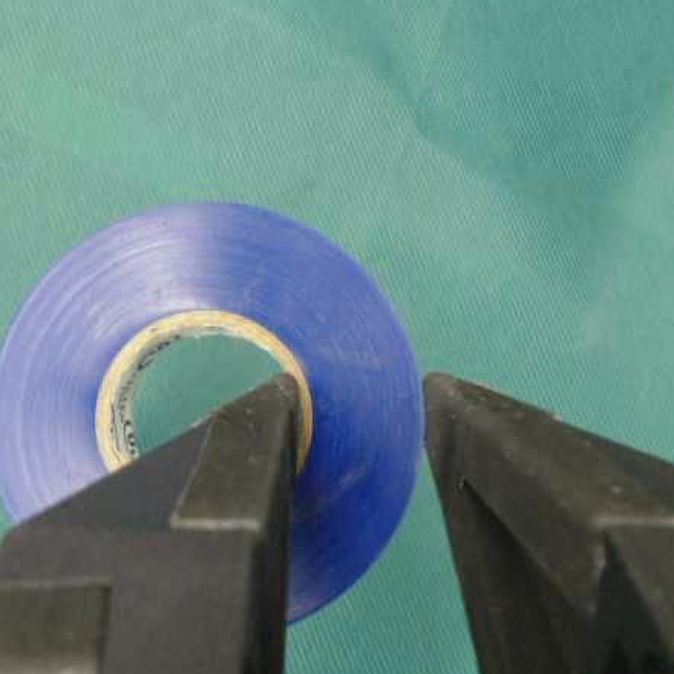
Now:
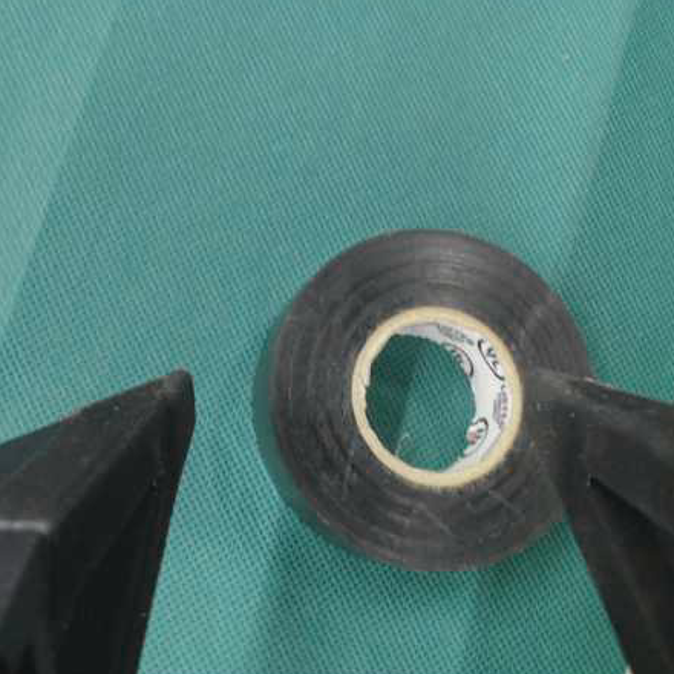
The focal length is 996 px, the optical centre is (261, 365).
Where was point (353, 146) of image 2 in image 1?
out of view
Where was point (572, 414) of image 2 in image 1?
on the gripper
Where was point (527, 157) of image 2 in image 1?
out of view
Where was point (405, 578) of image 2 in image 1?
out of view
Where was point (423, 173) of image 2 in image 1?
out of view
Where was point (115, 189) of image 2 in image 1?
out of view
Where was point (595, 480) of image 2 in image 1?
on the gripper
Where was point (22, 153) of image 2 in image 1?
out of view
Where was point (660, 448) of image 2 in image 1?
on the gripper
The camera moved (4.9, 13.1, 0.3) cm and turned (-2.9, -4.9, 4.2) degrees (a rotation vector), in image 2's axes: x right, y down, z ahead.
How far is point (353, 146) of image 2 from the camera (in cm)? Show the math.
In image 1: out of view, so can't triangulate
Depth by eye ≈ 22.9 cm
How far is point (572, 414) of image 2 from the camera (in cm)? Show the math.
In image 1: it moves with the camera, so can't triangulate
Depth by eye ≈ 13.5 cm
